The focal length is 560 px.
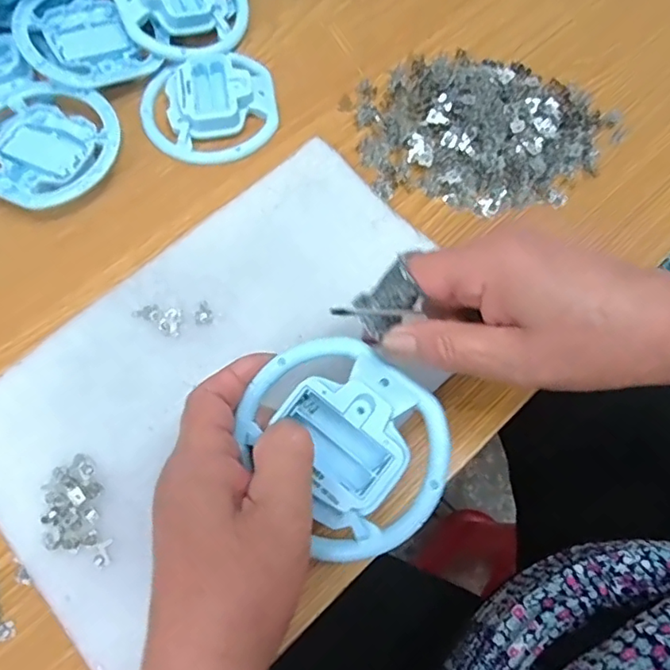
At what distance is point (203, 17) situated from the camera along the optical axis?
0.424 metres

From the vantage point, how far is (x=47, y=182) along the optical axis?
1.257 feet

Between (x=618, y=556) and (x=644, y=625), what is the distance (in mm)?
85

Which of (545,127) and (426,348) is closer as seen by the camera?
(426,348)

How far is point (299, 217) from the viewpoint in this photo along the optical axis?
0.371m

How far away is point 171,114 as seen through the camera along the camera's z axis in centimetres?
40.5

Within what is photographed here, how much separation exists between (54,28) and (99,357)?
0.264m

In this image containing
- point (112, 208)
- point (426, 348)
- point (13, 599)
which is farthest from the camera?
point (112, 208)

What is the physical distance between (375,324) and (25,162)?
29.0cm

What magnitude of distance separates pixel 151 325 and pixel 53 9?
0.890 ft

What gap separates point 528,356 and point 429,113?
0.255 meters

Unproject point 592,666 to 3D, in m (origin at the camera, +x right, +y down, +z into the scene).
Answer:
(0.130, 0.167, 0.282)

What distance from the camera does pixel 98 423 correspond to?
32.8 cm

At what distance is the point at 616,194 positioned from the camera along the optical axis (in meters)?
0.413

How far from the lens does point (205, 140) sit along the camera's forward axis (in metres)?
0.408

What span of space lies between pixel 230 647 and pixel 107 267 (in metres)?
0.263

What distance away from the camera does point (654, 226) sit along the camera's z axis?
15.73 inches

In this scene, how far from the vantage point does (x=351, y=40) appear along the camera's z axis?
454 mm

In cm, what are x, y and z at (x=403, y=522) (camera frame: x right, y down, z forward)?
(3.2, 8.7, 26.0)

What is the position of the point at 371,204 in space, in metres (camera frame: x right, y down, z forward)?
(0.025, -0.088, 0.378)

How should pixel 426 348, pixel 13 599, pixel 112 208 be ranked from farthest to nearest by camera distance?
pixel 112 208
pixel 13 599
pixel 426 348

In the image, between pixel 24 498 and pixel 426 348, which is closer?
pixel 426 348

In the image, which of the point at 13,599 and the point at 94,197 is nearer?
the point at 13,599
